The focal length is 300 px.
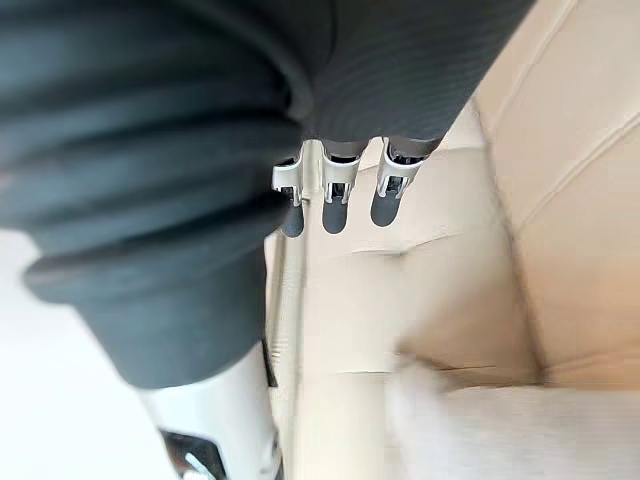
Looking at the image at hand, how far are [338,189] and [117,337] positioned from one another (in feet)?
0.414

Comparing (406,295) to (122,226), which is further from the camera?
(406,295)

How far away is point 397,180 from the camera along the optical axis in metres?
0.141

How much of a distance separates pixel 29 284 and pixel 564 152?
16.95 inches

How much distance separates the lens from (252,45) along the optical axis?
1.74 inches

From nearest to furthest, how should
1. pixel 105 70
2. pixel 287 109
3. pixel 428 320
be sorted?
pixel 105 70, pixel 287 109, pixel 428 320

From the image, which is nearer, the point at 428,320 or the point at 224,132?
the point at 224,132

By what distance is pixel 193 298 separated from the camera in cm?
5.6

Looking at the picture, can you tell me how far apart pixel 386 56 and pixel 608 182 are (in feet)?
1.090

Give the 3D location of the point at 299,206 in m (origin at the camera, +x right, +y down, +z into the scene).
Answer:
(-0.006, -0.023, 0.151)

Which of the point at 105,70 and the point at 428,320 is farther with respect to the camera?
the point at 428,320

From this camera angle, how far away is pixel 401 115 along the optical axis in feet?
0.250

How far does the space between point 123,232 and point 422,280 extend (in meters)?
0.492

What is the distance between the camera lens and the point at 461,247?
48.7cm

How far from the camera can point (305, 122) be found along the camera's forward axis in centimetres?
6.8

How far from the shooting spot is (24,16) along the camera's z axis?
0.031 m

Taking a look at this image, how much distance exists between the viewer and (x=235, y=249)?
0.057 meters

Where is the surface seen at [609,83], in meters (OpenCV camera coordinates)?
(0.272, -0.155, 0.268)

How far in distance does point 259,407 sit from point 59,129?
0.233 feet

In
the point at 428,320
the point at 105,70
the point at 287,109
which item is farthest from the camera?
the point at 428,320

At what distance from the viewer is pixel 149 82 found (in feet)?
0.131

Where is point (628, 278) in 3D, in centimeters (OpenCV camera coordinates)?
(26.7, 2.2, 24.9)

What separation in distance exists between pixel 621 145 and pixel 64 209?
38.5 centimetres
